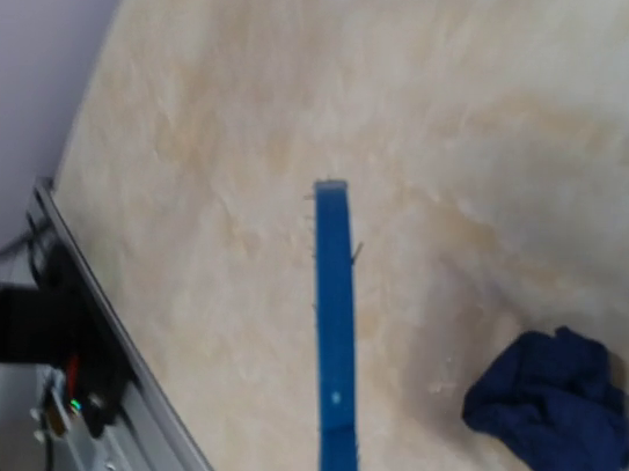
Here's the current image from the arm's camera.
Tell me the distance between the camera and pixel (342,237). Use millimetres.
137 mm
Estimate the true distance between pixel (342,237) and pixel (402,466). Use millimetres.
131 mm
Can you tell me whether pixel (204,451) or pixel (624,131) is closer to the camera?
pixel (624,131)
What depth does the camera see pixel (75,424) at in millimetres?
451 mm
